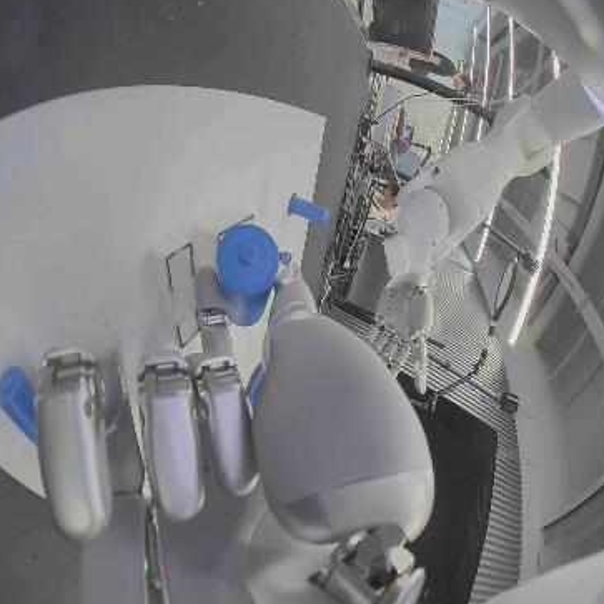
Weighing the surface at [225, 177] against the surface at [255, 380] for camera distance, the nearer is the surface at [225, 177].
The depth of the surface at [297, 99] minus the depth of the surface at [79, 308] comes out to 4.9 inches.
Looking at the surface at [328, 105] and the surface at [97, 287], the one further back is the surface at [328, 105].
Measured from the camera, the surface at [135, 133] is 2.6 inches away.
